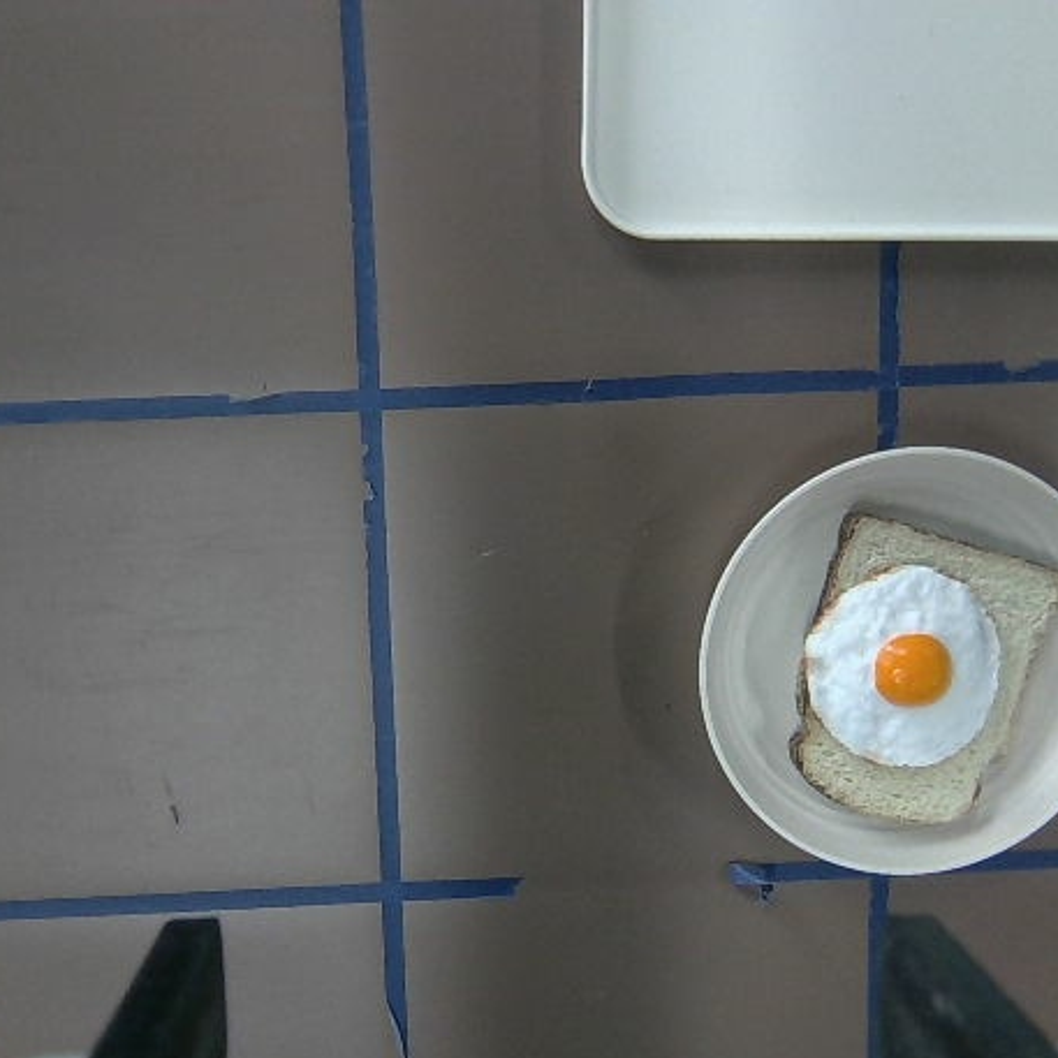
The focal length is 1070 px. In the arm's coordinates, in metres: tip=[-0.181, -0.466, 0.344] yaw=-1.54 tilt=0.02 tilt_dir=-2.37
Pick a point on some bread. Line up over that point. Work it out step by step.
Bread: at (1019, 591)
Where the gripper would land: (472, 589)
Offset right in the image: about 0.251 m
Offset up in the image: about -0.001 m
Image right, in the arm's axes = (cos(yaw), sin(yaw)) = (cos(-1.54), sin(-1.54)) = (0.031, -1.000)
Image up, in the arm's axes = (-sin(yaw), cos(yaw)) = (1.000, 0.031)
Move = offset right * image right + offset up * image up = 0.251 * (0.031, -1.000) + (-0.001) * (1.000, 0.031) = (0.007, -0.251) m
Goal = tip + move = (-0.181, -0.466) + (0.007, -0.251) = (-0.174, -0.717) m
Distance to move = sqrt(0.007^2 + (-0.251)^2) = 0.251 m
Lined up before the move (within 0.02 m)? 0.251 >= 0.02, so no
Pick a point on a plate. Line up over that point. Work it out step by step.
Plate: at (952, 491)
Where the gripper would land: (472, 589)
Offset right in the image: about 0.219 m
Offset up in the image: about 0.045 m
Image right, in the arm's axes = (cos(yaw), sin(yaw)) = (cos(-1.54), sin(-1.54)) = (0.031, -1.000)
Image up, in the arm's axes = (-sin(yaw), cos(yaw)) = (1.000, 0.031)
Move = offset right * image right + offset up * image up = 0.219 * (0.031, -1.000) + 0.045 * (1.000, 0.031) = (0.052, -0.218) m
Goal = tip + move = (-0.181, -0.466) + (0.052, -0.218) = (-0.129, -0.684) m
Distance to move = sqrt(0.052^2 + (-0.218)^2) = 0.224 m
Lined up before the move (within 0.02 m)? 0.224 >= 0.02, so no
